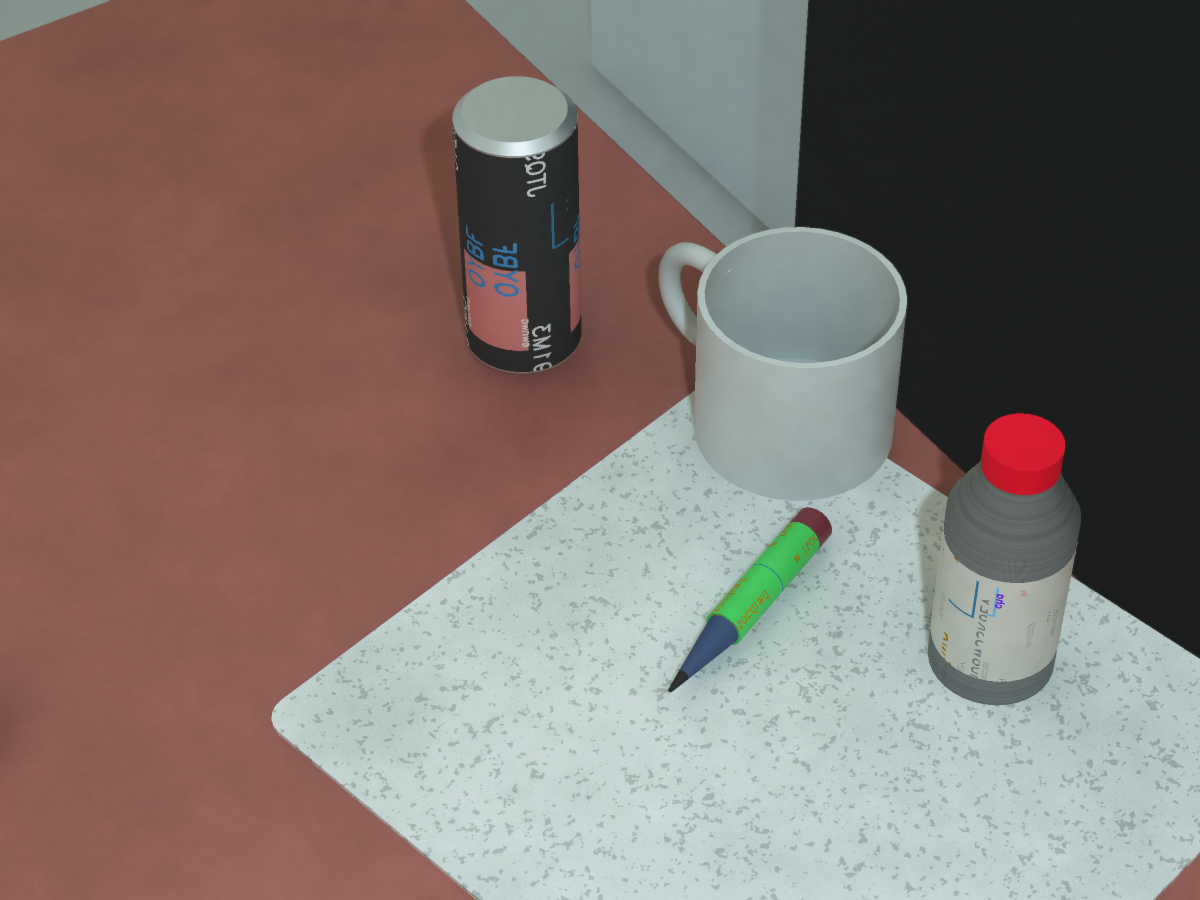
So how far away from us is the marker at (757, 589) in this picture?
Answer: Approximately 1.048 m.
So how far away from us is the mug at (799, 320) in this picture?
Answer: Approximately 1.144 m.
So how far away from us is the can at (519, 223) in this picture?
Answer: Approximately 1.094 m.
